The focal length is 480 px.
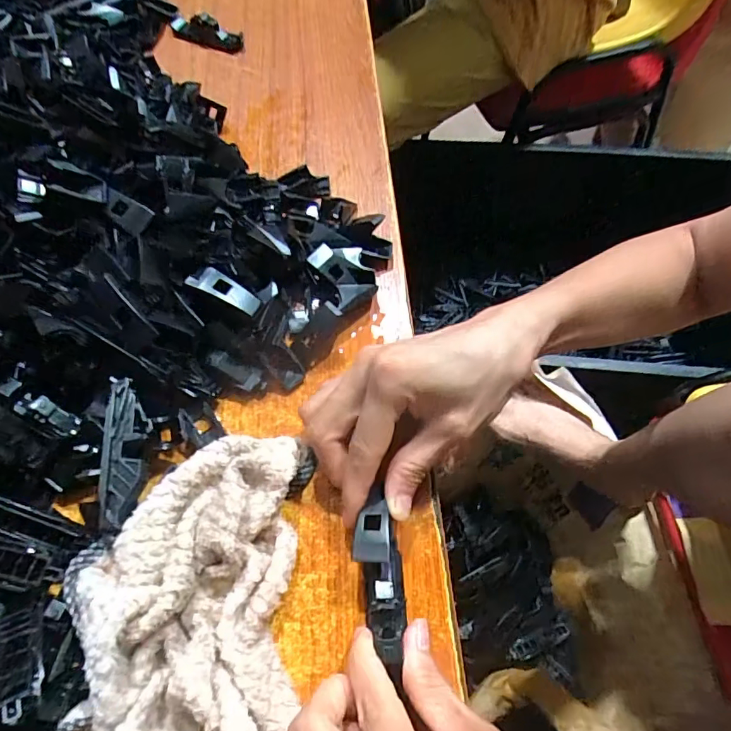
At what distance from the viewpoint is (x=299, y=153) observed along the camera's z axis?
1.258ft

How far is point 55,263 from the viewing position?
267 millimetres

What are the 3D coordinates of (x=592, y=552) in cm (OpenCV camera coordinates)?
(26.6, 22.0, 56.5)

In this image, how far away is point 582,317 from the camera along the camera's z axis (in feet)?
0.922

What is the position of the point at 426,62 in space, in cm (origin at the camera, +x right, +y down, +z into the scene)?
(7.9, -39.5, 64.0)

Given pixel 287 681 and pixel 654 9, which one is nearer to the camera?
pixel 287 681

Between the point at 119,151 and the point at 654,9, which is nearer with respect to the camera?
the point at 119,151

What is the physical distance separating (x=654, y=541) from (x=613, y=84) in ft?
2.414

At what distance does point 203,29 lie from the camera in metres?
0.452

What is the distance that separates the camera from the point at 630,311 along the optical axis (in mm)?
308

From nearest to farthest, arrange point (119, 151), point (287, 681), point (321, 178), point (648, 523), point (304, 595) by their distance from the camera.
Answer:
point (287, 681), point (304, 595), point (119, 151), point (321, 178), point (648, 523)

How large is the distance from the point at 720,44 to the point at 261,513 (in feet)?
3.996

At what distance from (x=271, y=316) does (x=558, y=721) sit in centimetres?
50.4

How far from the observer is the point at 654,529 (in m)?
0.518

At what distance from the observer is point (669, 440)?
0.333 m

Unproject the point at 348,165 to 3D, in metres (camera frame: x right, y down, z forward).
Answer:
(-0.014, -0.155, 0.377)

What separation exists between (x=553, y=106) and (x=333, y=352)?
2.466ft

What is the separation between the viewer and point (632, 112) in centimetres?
87.6

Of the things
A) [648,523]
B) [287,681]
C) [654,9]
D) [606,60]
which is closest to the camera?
[287,681]

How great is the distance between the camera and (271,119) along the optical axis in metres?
0.399

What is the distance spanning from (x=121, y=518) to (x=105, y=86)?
1.010 feet

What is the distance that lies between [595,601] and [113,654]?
53.1 centimetres

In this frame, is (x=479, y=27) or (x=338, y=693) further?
(x=479, y=27)
